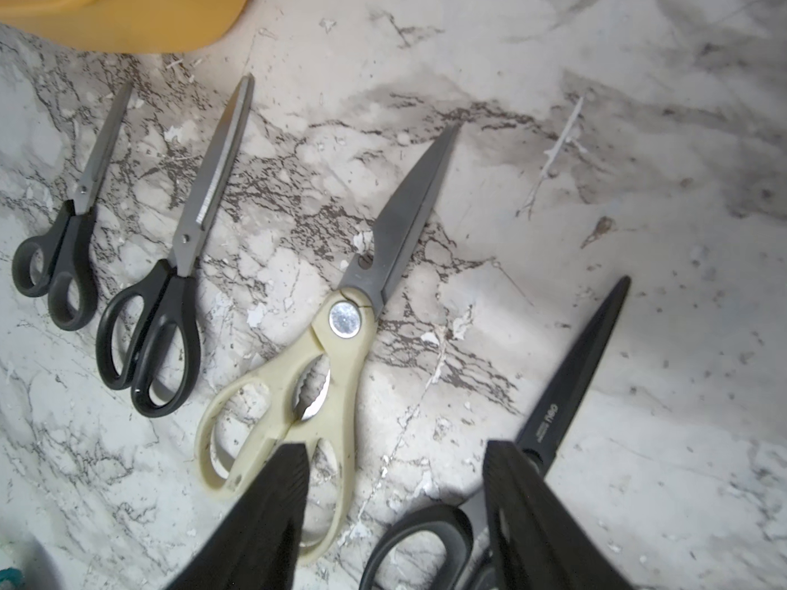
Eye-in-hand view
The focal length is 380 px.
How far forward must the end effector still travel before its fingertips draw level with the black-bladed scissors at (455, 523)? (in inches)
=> Roughly 1.0 in.
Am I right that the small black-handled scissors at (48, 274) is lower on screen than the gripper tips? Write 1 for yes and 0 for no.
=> 0.
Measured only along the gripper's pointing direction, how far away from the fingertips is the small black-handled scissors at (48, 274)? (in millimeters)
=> Roughly 124 mm.
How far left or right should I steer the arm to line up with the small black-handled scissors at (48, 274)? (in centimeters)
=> Left by 19.2 cm.
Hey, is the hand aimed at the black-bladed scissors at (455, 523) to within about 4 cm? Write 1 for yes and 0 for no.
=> 0
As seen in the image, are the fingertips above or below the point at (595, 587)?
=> Above.
